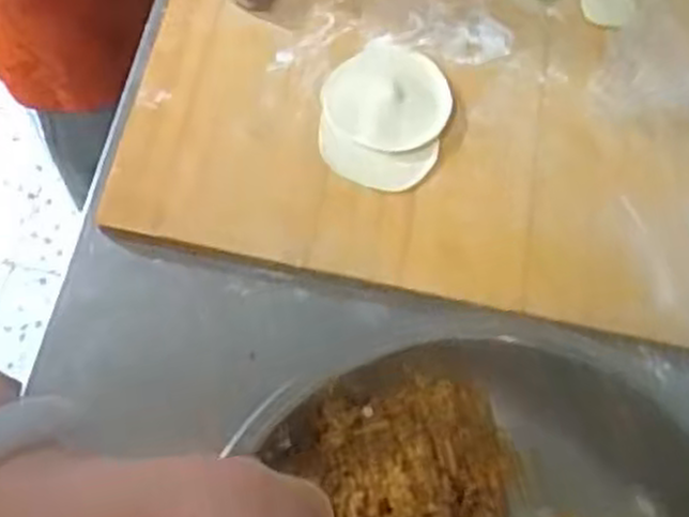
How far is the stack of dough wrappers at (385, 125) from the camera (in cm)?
55.4
